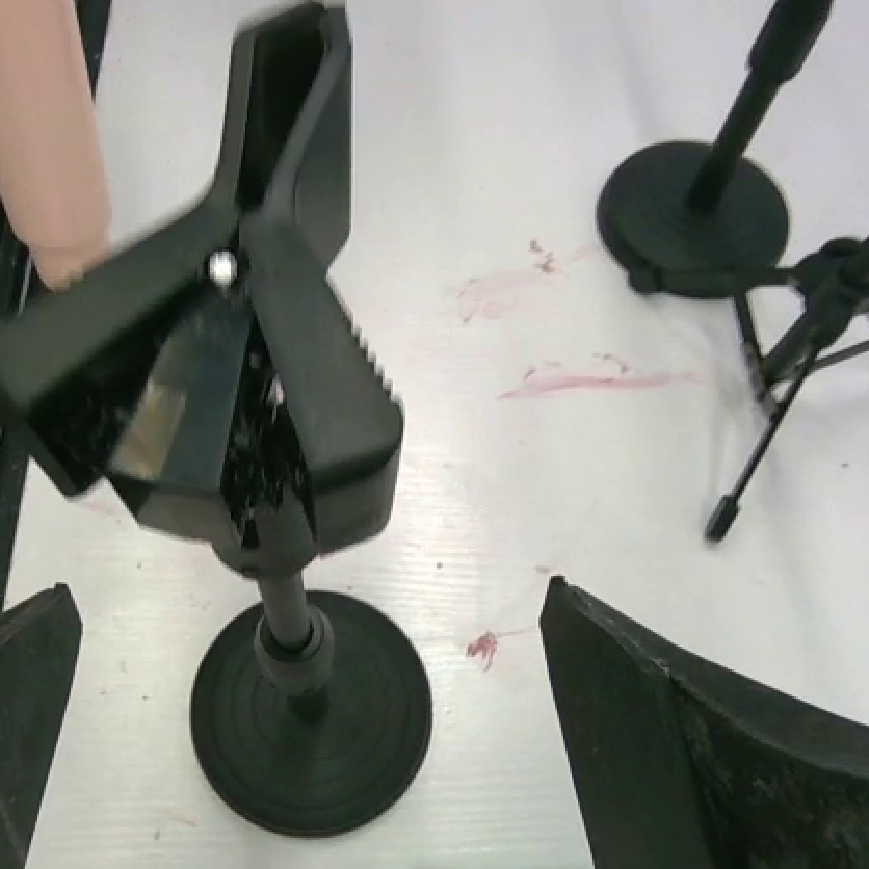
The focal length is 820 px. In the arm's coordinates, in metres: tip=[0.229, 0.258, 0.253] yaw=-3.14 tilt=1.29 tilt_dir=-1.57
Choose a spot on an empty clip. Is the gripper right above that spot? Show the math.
Empty clip: pixel (235, 391)
Where the gripper would land: (309, 607)
Error right in the image: about -0.007 m
Error up in the image: about 0.007 m
Image right, in the arm's axes = (cos(yaw), sin(yaw)) = (cos(-3.14), sin(-3.14)) = (-1.000, -0.002)
Image up, in the arm's axes = (-sin(yaw), cos(yaw)) = (0.002, -1.000)
Move = error right * image right + error up * image up = -0.007 * (-1.000, -0.002) + 0.007 * (0.002, -1.000) = (0.007, -0.007) m
Goal = tip + move = (0.229, 0.258) + (0.007, -0.007) = (0.236, 0.251) m
Distance to move = sqrt(0.007^2 + (-0.007)^2) = 0.010 m
Lined up (within 0.02 m)? 0.010 < 0.02, so yes
